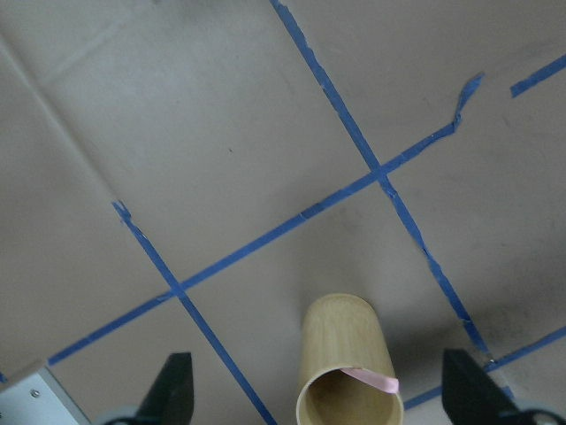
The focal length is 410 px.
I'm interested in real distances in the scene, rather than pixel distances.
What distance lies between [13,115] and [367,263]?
38.2cm

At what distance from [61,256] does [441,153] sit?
40.0 cm

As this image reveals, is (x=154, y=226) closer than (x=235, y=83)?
No

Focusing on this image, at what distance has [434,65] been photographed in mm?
362

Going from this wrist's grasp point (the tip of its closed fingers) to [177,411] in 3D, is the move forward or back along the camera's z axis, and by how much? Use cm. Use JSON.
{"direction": "back", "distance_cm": 3.5}

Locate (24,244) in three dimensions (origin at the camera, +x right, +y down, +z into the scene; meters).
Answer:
(-0.281, 0.037, 0.434)

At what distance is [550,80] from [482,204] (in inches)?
4.79

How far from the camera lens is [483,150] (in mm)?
375

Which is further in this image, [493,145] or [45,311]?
[45,311]

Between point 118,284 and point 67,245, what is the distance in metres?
0.066

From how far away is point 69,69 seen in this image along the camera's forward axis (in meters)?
0.390

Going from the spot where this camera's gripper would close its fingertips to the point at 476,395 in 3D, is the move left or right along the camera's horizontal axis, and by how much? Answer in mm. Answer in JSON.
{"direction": "right", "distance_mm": 45}

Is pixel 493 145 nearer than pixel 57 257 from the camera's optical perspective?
Yes

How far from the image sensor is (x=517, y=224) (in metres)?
0.387

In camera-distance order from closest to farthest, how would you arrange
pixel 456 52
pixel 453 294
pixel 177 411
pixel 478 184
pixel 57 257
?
1. pixel 177 411
2. pixel 456 52
3. pixel 478 184
4. pixel 453 294
5. pixel 57 257

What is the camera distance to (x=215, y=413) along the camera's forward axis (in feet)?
1.512

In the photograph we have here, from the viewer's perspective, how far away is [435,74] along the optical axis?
0.364m

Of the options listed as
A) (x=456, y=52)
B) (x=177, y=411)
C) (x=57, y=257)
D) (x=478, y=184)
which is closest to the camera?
(x=177, y=411)

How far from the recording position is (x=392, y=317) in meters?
0.419

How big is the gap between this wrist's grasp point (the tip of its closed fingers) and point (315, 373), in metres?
0.159

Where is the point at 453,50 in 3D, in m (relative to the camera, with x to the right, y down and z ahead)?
(0.145, -0.141, 0.358)

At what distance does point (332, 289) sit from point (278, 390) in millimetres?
134

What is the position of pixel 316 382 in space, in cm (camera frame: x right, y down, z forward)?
(2.6, 16.0, 38.1)

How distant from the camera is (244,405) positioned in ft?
1.494

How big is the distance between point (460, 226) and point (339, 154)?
13.6 cm

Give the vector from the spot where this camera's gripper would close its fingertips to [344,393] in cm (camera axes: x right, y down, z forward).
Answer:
(4.3, 11.3, 22.6)

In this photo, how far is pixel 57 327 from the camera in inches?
17.84
